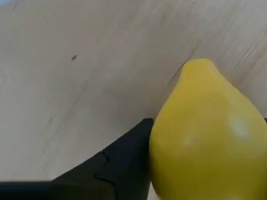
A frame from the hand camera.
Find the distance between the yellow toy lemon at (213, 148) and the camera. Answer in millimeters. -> 72 mm
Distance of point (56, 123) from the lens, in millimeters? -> 111 mm
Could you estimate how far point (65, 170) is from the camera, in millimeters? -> 116 mm
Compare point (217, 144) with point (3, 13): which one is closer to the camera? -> Point (217, 144)
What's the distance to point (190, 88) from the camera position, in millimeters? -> 84 mm
